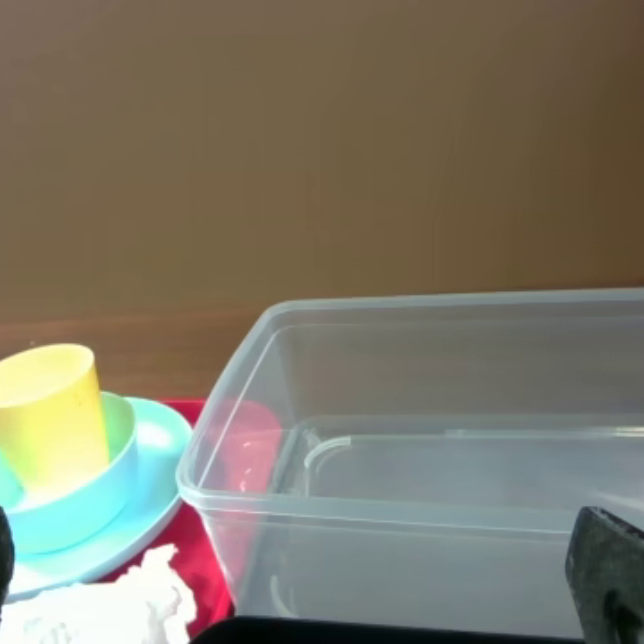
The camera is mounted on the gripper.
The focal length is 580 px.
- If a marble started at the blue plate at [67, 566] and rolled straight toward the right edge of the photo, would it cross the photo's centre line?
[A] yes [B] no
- A
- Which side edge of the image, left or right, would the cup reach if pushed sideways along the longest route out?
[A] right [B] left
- A
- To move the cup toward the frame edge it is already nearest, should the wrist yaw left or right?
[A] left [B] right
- B
